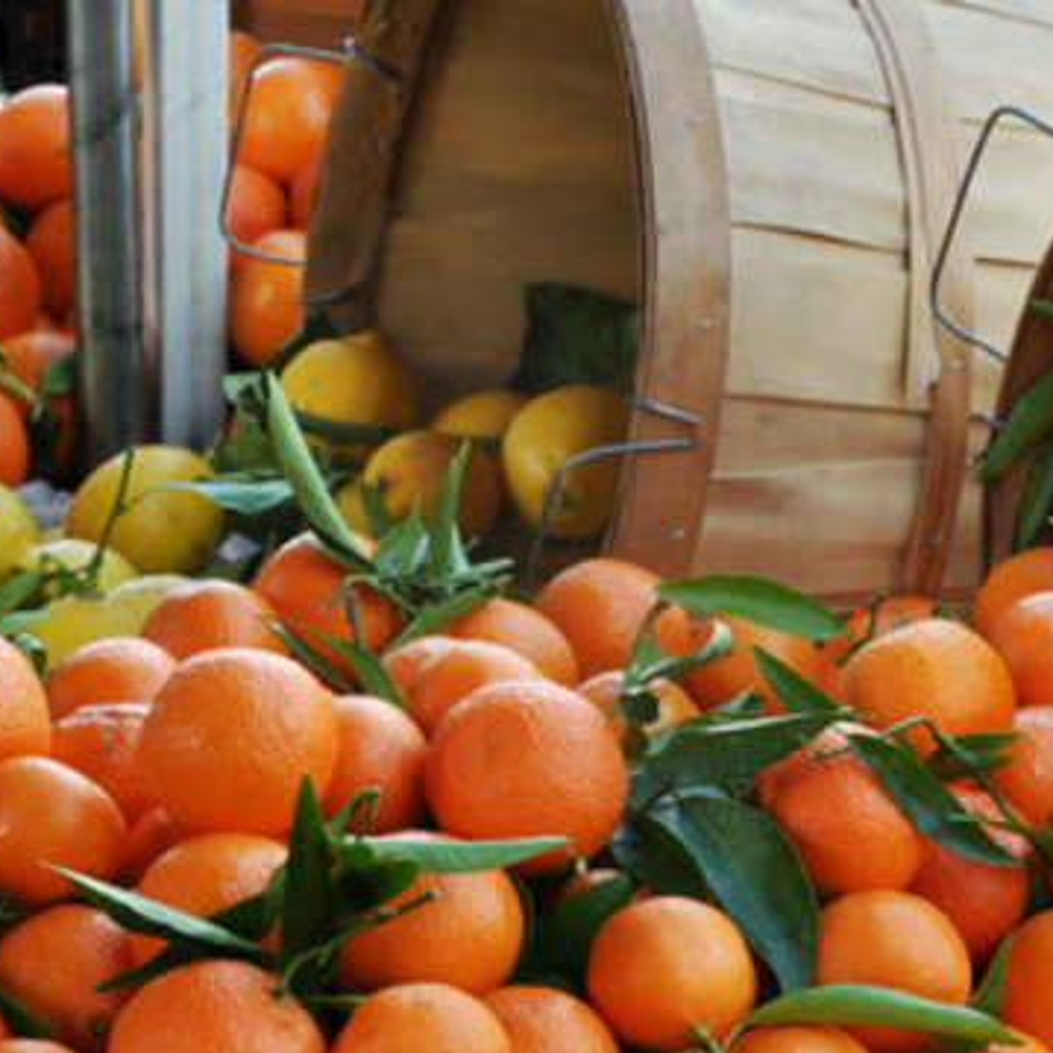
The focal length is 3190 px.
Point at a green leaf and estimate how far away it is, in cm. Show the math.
Position in the image: (881, 1013)
Endpoints: (758, 1007), (1016, 1036)
Apparent span = √((1016 − 758)² + (1036 − 1007)²) = 260 px
Real span ≈ 7.8 cm
Depth = focal length × real span ÷ apparent span = 3190 × 7.8 ÷ 260 = 95.7 cm
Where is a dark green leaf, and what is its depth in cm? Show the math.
Position in the image: (749, 878)
Endpoints: (687, 790), (811, 981)
Apparent span = √((811 − 687)² + (981 − 790)²) = 228 px
Real span ≈ 7.2 cm
Depth = focal length × real span ÷ apparent span = 3190 × 7.2 ÷ 228 = 100.7 cm
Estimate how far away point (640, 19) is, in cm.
137.3
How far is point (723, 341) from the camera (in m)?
1.374
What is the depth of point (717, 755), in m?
1.040
